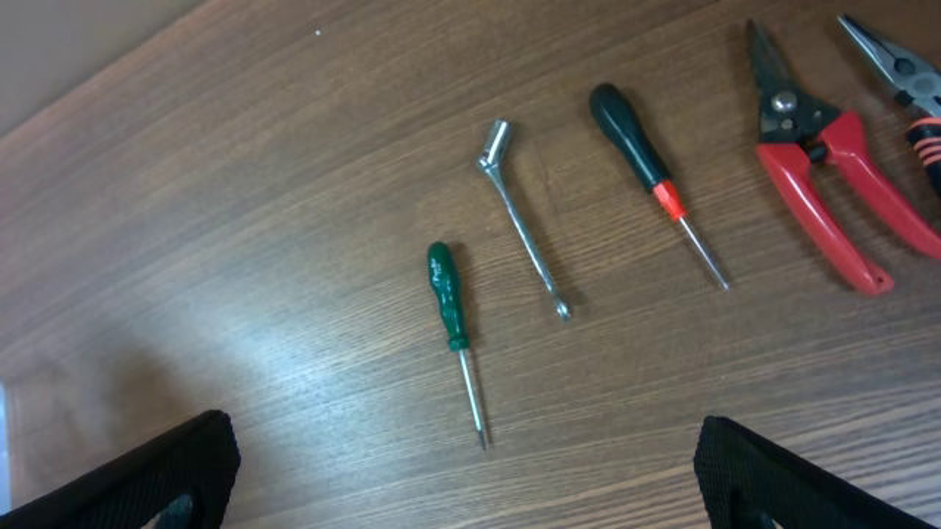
Input: Suppose a robot labels objects in order along a horizontal pass, and the silver wrench located at (524, 235) gets an earlier label than the red collar located at (669, 199). Did it start at the right or left?
Output: Left.
Input: To bring the red collar located at (669, 199) toward the silver wrench located at (524, 235), should the gripper drag it leftward in the image?
Output: Yes.
